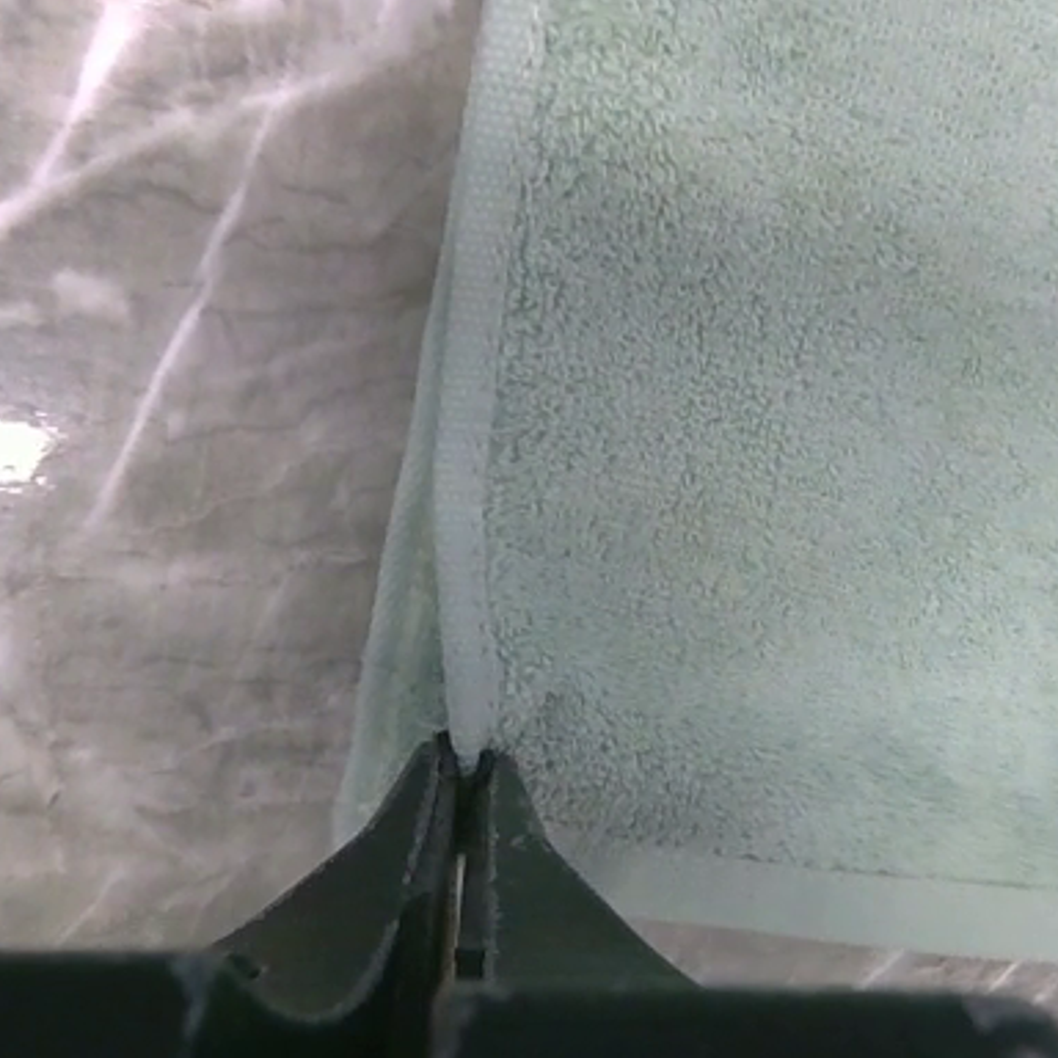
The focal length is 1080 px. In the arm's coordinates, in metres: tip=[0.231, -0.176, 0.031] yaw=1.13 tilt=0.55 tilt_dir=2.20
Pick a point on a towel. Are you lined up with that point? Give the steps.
Towel: pixel (896, 530)
Going straight down, the gripper lands at: (448, 719)
Gap right in the picture ≈ 0.073 m
Gap up in the picture ≈ 0.024 m
Picture right, in the arm's axes = (cos(yaw), sin(yaw)) = (cos(1.13), sin(1.13)) = (0.427, 0.904)
Picture up, in the arm's axes = (-sin(yaw), cos(yaw)) = (-0.904, 0.427)
Move = gap right × picture right + gap up × picture up = 0.073 × (0.427, 0.904) + 0.024 × (-0.904, 0.427) = (0.009, 0.076) m
New position = tip + move = (0.231, -0.176) + (0.009, 0.076) = (0.240, -0.100) m
Distance to move = √(0.009² + 0.076²) = 0.077 m
Lined up (within 0.02 m)? 0.077 ≥ 0.02, so no
